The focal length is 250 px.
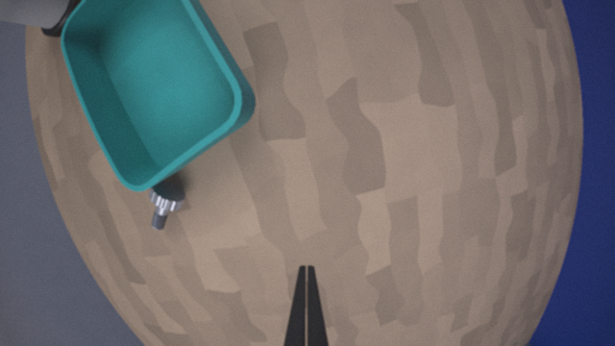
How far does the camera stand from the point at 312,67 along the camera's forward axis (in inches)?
8.59

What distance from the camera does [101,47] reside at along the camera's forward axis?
0.190 meters

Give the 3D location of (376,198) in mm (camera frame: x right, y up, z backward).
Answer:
(73, -27, -255)

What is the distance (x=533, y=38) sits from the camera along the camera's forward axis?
0.690 ft

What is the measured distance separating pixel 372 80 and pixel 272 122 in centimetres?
10.5

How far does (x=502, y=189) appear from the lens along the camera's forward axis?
263 mm

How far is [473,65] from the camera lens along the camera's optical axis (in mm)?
221

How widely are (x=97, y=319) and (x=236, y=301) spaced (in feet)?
1.656

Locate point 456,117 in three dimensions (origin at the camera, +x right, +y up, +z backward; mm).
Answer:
(166, 61, -236)

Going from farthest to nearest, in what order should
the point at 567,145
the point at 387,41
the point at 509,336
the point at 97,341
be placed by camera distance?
the point at 509,336 > the point at 97,341 > the point at 567,145 > the point at 387,41

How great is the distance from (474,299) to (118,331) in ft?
2.760

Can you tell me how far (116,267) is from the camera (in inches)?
10.45

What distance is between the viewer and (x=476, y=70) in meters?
0.223

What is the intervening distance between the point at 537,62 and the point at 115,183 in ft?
1.918

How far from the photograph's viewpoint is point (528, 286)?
0.330 meters

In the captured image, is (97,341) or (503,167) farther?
(97,341)

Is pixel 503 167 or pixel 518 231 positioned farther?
pixel 518 231
